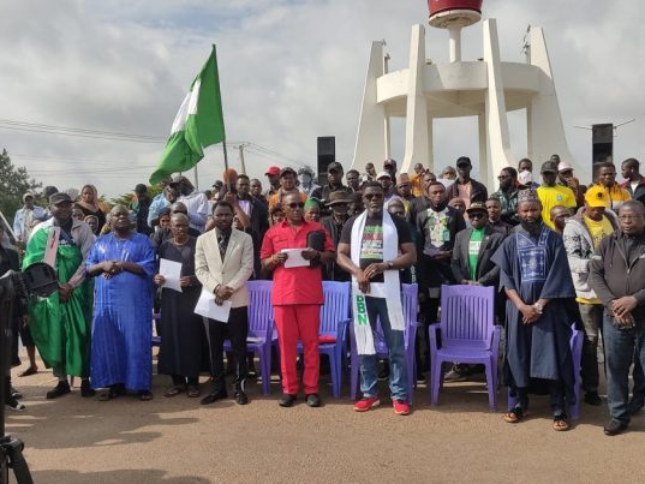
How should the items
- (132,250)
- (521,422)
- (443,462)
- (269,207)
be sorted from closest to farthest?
(443,462)
(521,422)
(132,250)
(269,207)

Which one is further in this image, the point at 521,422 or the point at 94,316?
the point at 94,316

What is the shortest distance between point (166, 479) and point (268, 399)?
1939 millimetres

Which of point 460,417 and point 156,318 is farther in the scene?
point 156,318

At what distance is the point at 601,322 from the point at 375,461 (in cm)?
283

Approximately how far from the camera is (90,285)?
6.61 m

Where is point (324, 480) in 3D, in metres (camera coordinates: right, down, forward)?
(0.02, 1.59, 4.06)

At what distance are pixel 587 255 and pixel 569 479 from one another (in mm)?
2450

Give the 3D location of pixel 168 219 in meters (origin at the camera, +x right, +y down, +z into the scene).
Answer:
(-1.93, -0.29, 7.70)

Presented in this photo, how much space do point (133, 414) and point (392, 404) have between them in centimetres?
242

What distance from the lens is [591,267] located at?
4.96m

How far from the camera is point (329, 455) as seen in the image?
14.8 ft

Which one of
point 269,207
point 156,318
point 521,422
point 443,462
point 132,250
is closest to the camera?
point 443,462

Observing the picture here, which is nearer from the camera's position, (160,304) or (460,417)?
(460,417)

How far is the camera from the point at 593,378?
5.69 metres

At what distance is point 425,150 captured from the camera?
20.3 meters

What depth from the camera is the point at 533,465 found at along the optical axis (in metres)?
4.27

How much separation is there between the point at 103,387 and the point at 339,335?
2.44m

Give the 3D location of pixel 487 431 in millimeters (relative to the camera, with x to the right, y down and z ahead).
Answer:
(1360, 1567, 5016)

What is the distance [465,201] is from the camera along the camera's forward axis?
8.51 meters

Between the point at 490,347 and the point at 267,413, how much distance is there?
7.07 ft

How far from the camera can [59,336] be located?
251 inches

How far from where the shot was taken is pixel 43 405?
6.20 metres
